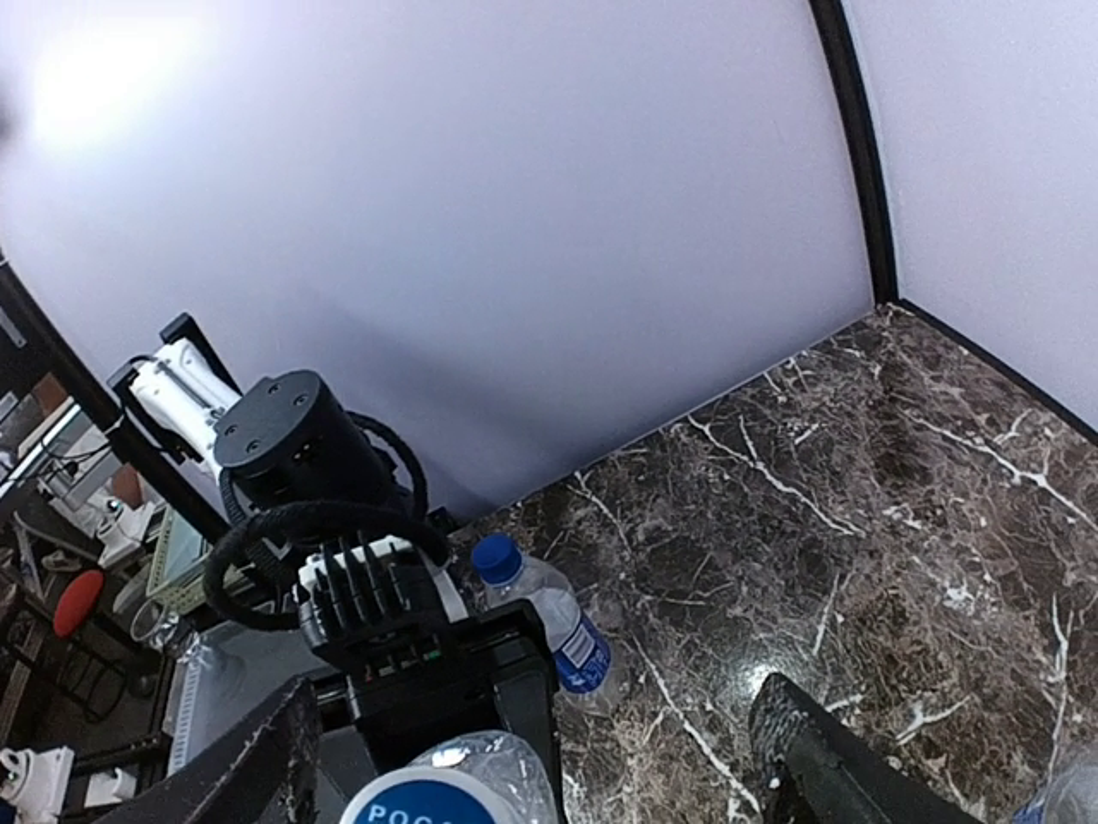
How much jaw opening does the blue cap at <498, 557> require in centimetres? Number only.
3.1
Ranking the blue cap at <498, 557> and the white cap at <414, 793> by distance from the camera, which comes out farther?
blue cap
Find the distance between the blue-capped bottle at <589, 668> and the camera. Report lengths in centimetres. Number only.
43.0
